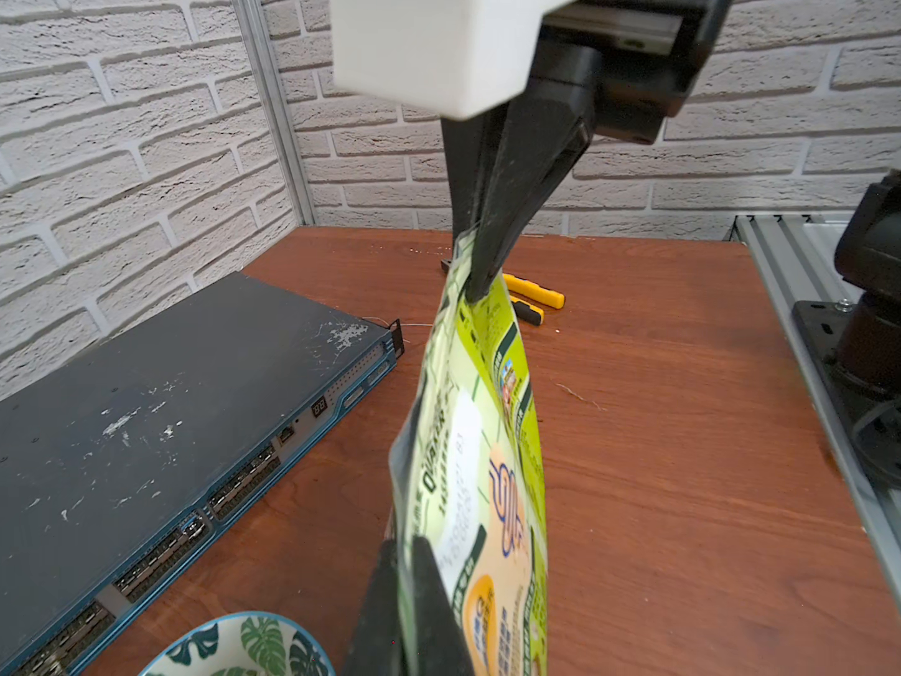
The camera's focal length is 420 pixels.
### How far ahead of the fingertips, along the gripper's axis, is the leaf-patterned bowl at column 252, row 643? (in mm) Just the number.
61

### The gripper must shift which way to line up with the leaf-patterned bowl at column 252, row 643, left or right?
left

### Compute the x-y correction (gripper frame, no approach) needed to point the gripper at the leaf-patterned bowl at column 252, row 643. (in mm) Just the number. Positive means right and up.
(-81, -155)

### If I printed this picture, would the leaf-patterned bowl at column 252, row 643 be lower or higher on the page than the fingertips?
lower

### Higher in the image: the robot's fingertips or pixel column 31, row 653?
the robot's fingertips

